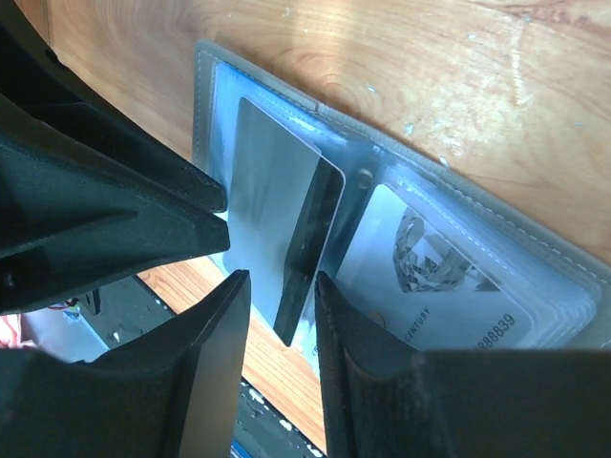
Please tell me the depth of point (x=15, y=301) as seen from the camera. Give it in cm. 13.0 centimetres.
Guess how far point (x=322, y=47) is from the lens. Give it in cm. 12.8 centimetres.
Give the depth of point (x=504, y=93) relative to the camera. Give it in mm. 100 millimetres.
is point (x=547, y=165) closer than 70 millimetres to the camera No.
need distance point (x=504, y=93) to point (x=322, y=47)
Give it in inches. 2.2 inches.
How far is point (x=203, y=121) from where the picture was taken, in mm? 174 millimetres.
